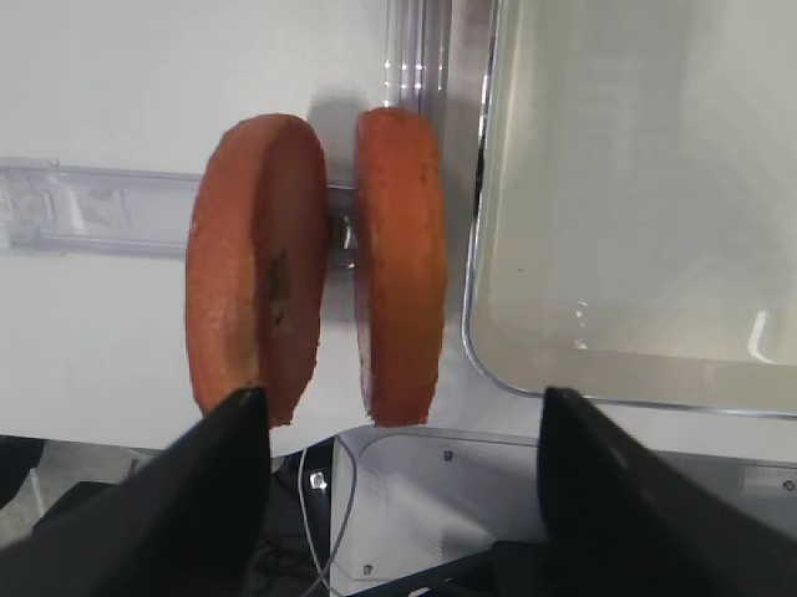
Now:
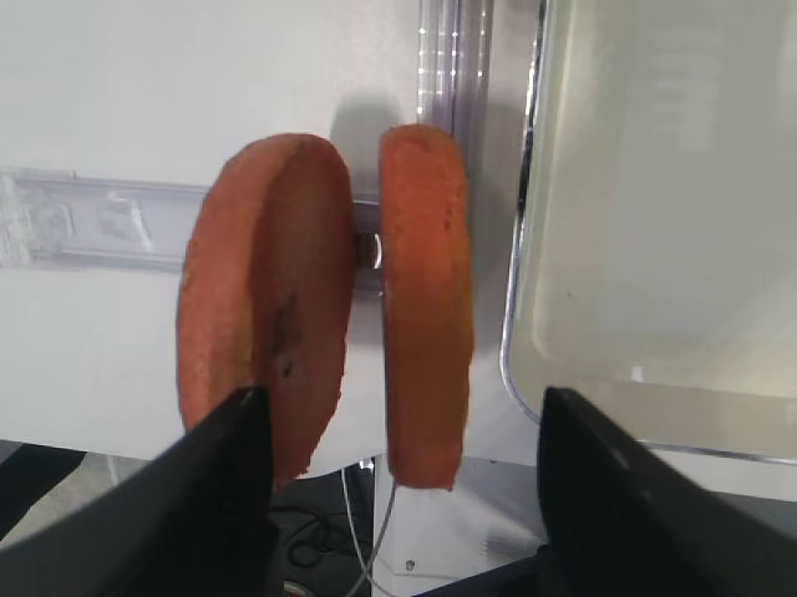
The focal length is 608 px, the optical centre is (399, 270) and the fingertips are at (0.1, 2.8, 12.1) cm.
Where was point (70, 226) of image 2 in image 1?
[50, 213]
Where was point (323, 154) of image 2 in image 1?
[305, 134]
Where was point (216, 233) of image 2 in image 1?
[221, 188]
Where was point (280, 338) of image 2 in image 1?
[275, 287]
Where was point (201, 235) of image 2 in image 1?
[207, 191]
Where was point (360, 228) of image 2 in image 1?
[333, 210]
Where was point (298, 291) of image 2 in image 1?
[287, 249]
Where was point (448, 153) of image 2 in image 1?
[421, 126]
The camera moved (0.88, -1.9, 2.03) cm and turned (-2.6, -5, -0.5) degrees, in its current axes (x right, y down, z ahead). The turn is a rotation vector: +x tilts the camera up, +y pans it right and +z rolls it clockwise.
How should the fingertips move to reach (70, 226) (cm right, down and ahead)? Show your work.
In image 1: (50, 213)
Lens distortion: small
Corrected for the turn = (50, 213) rotated by (2.6, 5, 0.5) degrees = (116, 185)
Disparity in x = 116 - 70 = 46 px
Pixels from centre = 116 - 399 = -283 px
Depth = (focal length * move right - pixels from centre * move ahead) / disparity = (608 * 0.88 - (-283) * 2.03) / 46 = (535.04 - (-574.49)) / 46 = 1109.53 / 46 = 24.1 cm
Right of the camera = (x - centre x) * depth / focal length = (70 - 399) * 24.1 / 608 = -13.0 cm
Down from the camera = (y - centre y) * depth / focal length = (226 - 270) * 24.1 / 608 = -1.7 cm
Offset = (right, down, depth) - fingertips = (-13.0, -1.7, 24.1) - (0.1, 2.8, 12.1) = (-13.1, -4.5, 12.0) cm
Between the fingers? no
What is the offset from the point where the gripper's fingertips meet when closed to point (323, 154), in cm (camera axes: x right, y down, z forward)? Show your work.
In image 1: (305, 134)
Lens distortion: small
Corrected for the turn = (305, 134) rotated by (2.6, 5, 0.5) degrees = (359, 106)
Disparity in y = 106 - 154 = -48 px
Pixels from centre = 106 - 270 = -164 px
Depth = (focal length * move down - pixels from centre * move ahead) / disparity = (608 * (-1.9) - (-164) * 2.03) / (-48) = (-1155.2 - (-332.92)) / (-48) = -822.28 / (-48) = 17.1 cm
Right of the camera = (x - centre x) * depth / focal length = (323 - 399) * 17.1 / 608 = -2.1 cm
Down from the camera = (y - centre y) * depth / focal length = (154 - 270) * 17.1 / 608 = -3.3 cm
Offset = (right, down, depth) - fingertips = (-2.1, -3.3, 17.1) - (0.1, 2.8, 12.1) = (-2.2, -6.1, 5.0) cm
Between the fingers? no
